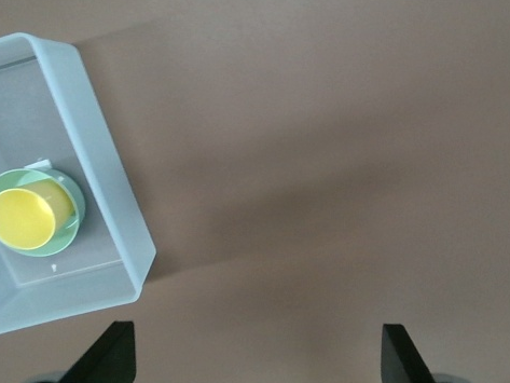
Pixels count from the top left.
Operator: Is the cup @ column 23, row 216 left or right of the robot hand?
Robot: left
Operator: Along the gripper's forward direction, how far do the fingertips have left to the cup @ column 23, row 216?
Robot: approximately 12.5 inches
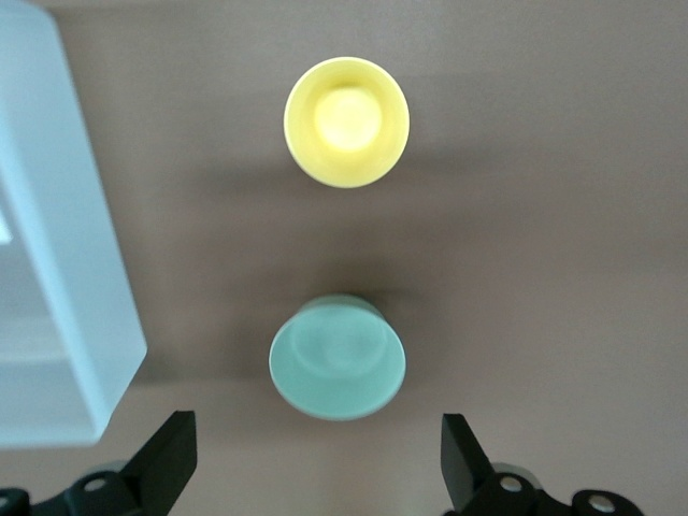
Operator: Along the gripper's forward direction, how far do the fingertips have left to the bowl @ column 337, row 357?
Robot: approximately 9.9 inches
